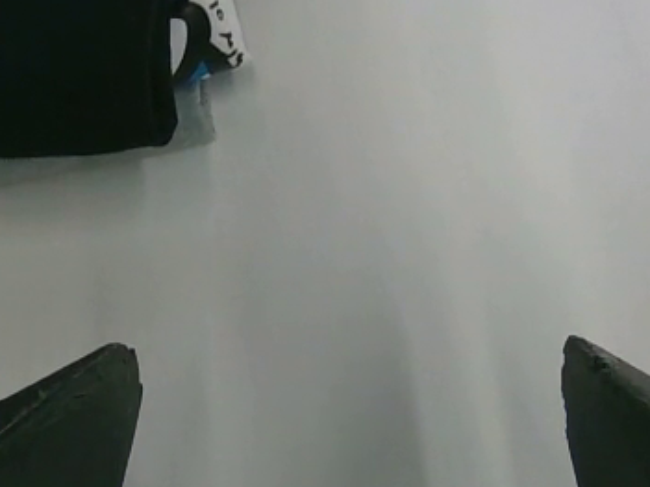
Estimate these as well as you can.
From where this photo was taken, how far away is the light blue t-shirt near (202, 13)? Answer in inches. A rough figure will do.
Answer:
9
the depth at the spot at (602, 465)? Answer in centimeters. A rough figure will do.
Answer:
12
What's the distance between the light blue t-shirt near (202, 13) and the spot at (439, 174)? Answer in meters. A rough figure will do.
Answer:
0.09
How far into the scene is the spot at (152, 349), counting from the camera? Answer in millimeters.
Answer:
234
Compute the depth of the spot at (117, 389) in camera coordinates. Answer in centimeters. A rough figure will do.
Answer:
14
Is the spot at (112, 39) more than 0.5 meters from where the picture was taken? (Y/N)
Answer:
N
